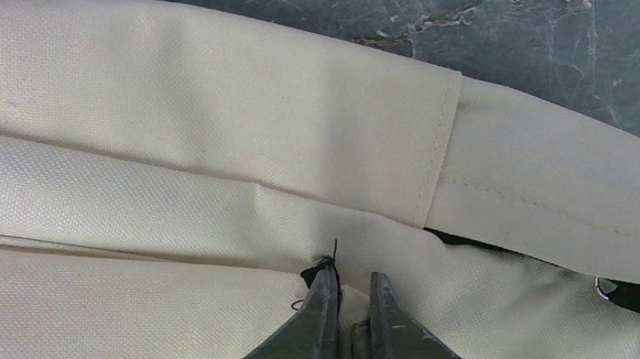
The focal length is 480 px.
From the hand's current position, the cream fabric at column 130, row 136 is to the left.
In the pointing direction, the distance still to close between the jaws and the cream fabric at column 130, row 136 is three centimetres.
